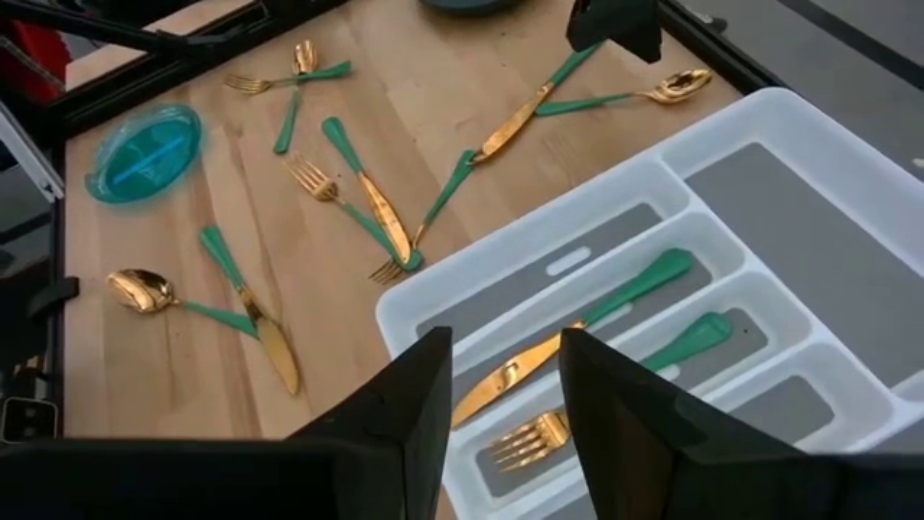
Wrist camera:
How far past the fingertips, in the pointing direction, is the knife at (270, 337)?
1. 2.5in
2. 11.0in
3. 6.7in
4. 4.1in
2.
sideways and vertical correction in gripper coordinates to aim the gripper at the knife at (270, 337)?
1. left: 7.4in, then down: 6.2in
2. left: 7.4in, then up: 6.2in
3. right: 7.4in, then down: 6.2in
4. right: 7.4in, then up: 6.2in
1.
